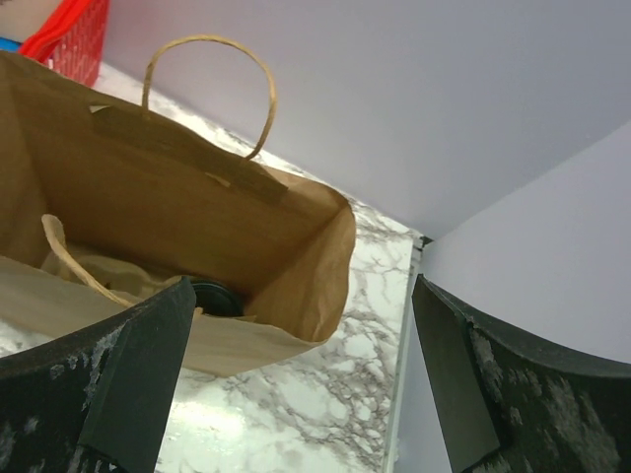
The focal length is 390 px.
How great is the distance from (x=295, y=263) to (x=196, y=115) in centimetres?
40.4

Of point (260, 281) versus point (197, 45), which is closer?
point (260, 281)

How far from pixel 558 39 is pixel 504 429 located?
514mm

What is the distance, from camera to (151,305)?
11.5cm

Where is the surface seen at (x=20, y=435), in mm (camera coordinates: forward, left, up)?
(63, 49, -32)

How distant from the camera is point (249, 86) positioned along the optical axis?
0.61m

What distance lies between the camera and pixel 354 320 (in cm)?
63.8

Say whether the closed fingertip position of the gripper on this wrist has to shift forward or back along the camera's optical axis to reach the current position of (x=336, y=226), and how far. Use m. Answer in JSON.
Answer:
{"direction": "forward", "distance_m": 0.181}

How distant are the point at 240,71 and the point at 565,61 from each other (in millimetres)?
439

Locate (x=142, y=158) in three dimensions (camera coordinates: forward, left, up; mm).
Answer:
(314, 143, 66)

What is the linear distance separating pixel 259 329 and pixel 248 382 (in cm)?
30.6

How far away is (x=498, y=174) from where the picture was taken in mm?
625

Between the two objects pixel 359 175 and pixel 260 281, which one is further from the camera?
pixel 359 175

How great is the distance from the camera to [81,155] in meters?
0.32

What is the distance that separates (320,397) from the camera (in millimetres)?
560

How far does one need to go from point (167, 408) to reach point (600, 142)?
24.43 inches

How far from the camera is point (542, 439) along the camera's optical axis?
66 millimetres

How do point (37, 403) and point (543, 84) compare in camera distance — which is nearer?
point (37, 403)

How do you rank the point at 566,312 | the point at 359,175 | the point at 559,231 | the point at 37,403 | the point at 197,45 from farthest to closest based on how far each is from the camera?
the point at 359,175 → the point at 197,45 → the point at 559,231 → the point at 566,312 → the point at 37,403

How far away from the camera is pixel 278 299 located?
16.35 inches

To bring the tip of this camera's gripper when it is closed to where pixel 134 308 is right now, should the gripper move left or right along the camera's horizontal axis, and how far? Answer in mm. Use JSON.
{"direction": "left", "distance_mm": 48}

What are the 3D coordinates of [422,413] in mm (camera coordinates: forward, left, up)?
(598, -162, -272)

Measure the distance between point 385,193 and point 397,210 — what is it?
0.171 feet

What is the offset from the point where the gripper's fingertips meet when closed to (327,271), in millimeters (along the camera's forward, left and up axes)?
(166, -14, -7)

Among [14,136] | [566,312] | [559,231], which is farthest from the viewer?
[559,231]

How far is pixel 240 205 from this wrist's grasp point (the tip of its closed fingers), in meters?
0.22

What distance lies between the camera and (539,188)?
592 mm
